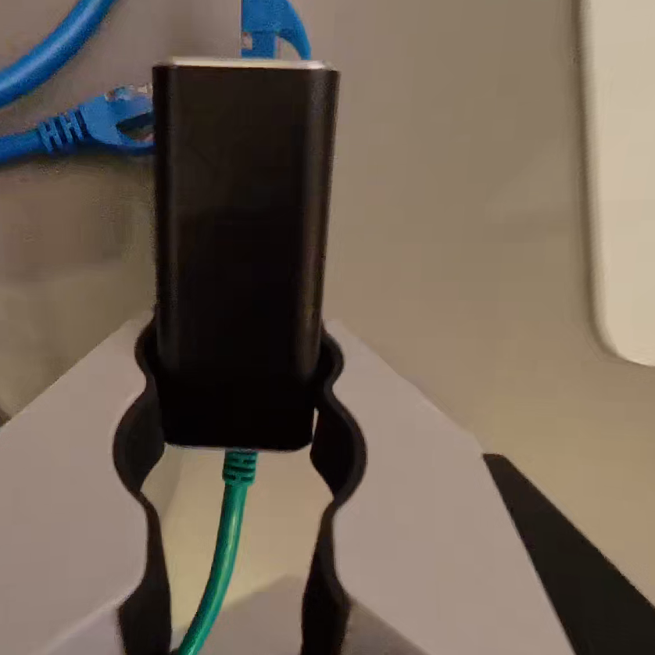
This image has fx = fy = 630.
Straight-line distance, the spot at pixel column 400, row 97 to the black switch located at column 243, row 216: 10.7 cm.
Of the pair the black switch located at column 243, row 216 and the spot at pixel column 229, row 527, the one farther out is the spot at pixel column 229, row 527.
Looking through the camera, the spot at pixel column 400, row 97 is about 19.2 cm away.
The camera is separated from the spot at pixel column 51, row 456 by 8.5 cm.
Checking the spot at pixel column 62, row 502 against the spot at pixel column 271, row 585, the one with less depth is the spot at pixel column 62, row 502.
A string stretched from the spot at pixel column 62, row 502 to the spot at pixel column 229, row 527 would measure 7.9 cm.
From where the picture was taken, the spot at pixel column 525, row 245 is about 22.3 cm away.
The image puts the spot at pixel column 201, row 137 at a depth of 9.7 cm.
